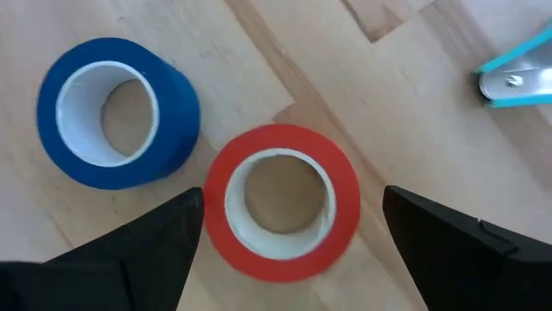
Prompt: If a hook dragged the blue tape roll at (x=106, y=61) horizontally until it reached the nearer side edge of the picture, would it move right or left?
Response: left

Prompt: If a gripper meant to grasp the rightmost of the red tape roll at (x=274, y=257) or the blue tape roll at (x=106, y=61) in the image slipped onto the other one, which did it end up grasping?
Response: the blue tape roll

